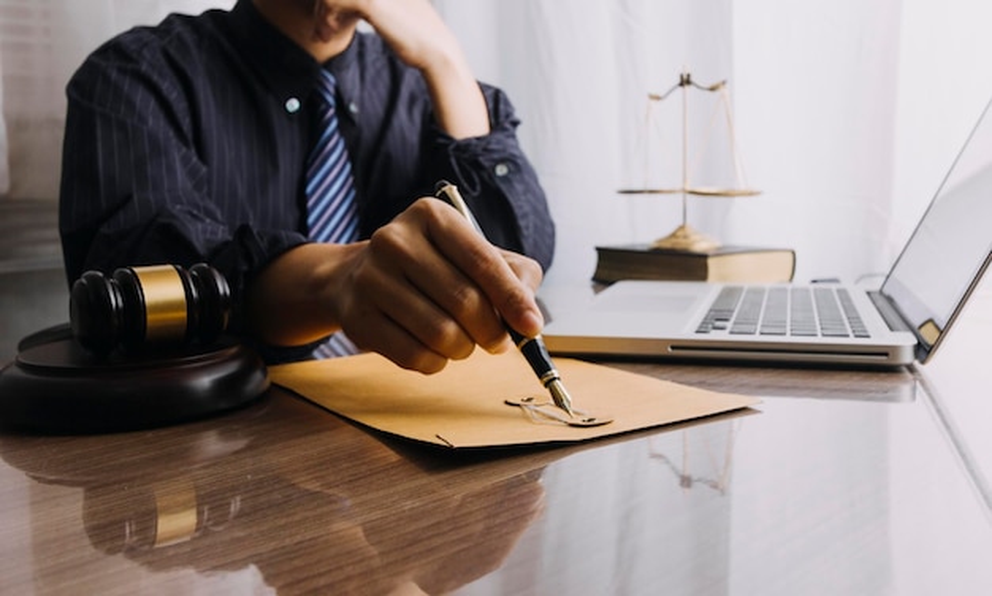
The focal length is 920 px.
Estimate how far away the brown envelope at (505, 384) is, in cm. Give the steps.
Edges: (323, 409), (758, 400)
Actual size ≈ 27.4 cm
Size in pixels = √((758 - 323)² + (409 - 400)²) = 435 px
Depth = focal length × actual size / size in pixels = 920 × 27.4 / 435 = 57.9 cm
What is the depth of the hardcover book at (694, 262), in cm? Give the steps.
Edges: (596, 264), (796, 263)
Actual size ≈ 26.1 cm
Size in pixels = √((796 - 596)² + (264 - 263)²) = 200 px
Depth = focal length × actual size / size in pixels = 920 × 26.1 / 200 = 120.1 cm
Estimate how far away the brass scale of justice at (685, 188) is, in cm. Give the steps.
Edges: (689, 71), (689, 251)
Actual size ≈ 25.4 cm
Size in pixels = 251 - 71 = 180 px
Depth = focal length × actual size / size in pixels = 920 × 25.4 / 180 = 129.8 cm
